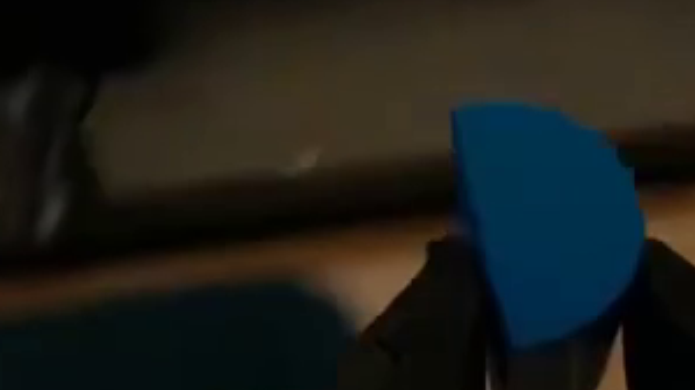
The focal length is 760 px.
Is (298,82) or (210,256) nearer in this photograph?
(210,256)

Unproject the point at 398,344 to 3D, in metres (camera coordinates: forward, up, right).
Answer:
(0.073, -0.014, 0.005)

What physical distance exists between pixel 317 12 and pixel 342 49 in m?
0.28

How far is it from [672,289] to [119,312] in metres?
0.15

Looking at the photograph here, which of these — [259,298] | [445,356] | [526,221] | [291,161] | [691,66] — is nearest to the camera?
[445,356]

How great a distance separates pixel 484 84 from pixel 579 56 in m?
0.35

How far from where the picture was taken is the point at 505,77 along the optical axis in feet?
6.89

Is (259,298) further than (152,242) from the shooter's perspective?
No

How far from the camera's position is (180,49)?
7.690ft

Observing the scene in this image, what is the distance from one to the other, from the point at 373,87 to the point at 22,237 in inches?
73.18

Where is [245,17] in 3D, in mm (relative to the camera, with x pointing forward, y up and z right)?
(2496, 575, -319)

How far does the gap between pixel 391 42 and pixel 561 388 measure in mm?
2273

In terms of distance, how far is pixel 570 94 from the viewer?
2008mm

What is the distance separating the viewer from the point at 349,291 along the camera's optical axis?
11.04 inches

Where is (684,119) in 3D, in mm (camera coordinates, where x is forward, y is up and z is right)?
(1867, 197, 890)

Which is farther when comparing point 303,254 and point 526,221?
point 303,254

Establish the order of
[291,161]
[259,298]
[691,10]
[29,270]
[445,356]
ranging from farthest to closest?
[691,10] > [291,161] > [29,270] > [259,298] > [445,356]

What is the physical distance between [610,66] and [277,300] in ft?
6.92

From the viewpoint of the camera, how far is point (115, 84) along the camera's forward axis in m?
2.21

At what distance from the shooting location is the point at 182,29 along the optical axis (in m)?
2.45

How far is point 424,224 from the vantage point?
303mm

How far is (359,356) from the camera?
0.07m

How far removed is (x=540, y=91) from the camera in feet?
6.66
